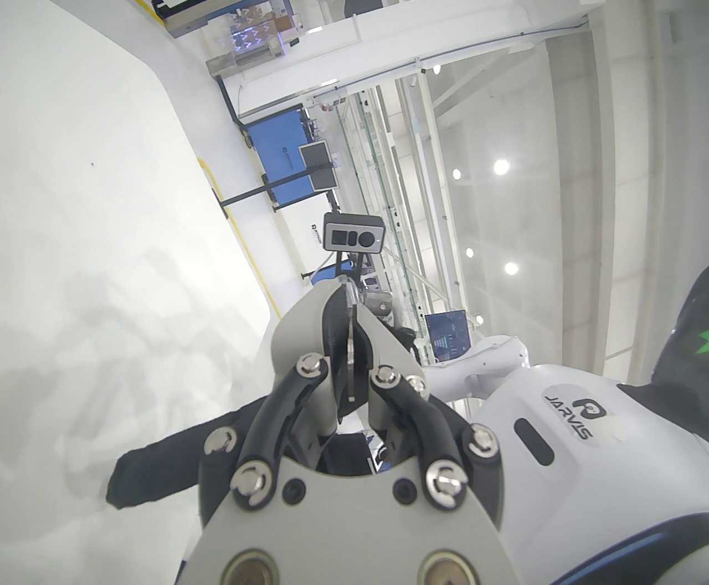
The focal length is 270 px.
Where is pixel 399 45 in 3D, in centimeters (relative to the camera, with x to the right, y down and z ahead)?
(68.1, -368.5, 353.3)

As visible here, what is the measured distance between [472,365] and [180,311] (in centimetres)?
53.5

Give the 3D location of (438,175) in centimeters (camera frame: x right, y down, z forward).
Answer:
(173.0, -257.7, 517.9)

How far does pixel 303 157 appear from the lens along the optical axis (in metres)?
2.381

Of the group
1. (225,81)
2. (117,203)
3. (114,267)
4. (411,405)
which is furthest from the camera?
(225,81)

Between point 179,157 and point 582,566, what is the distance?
2.841 feet

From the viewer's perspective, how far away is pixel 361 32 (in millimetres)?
3468

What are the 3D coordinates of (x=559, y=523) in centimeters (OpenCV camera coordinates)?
(22.7, 23.8, 26.1)

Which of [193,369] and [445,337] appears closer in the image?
[193,369]

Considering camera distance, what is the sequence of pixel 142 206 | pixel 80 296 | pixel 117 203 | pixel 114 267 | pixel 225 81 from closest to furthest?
pixel 80 296
pixel 114 267
pixel 117 203
pixel 142 206
pixel 225 81

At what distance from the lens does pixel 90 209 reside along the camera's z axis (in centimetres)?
26.6

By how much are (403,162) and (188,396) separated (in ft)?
21.003

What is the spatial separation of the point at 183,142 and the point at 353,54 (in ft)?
14.536

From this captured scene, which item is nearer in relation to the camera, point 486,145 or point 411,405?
point 411,405

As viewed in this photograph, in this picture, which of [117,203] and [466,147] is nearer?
[117,203]

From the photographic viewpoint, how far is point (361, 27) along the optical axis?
11.318 ft

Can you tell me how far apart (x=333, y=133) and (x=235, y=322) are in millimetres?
5756

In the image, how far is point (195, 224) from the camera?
0.485 meters

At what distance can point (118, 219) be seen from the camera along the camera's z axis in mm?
303

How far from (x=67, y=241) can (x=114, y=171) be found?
0.149 m

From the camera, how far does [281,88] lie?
3.658 meters

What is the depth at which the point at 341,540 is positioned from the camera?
50 mm

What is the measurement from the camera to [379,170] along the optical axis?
18.877ft
